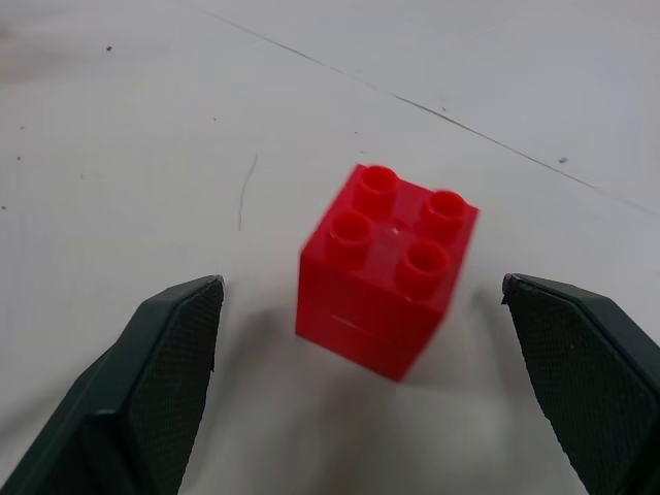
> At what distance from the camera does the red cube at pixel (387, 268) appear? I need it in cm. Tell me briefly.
The red cube at pixel (387, 268) lies at roughly 7.9 cm from the camera.
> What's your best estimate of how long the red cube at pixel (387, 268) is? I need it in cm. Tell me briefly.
The estimate for the length of the red cube at pixel (387, 268) is 4.5 cm.
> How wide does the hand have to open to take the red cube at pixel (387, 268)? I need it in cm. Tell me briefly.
The width of the red cube at pixel (387, 268) is 3.0 cm.
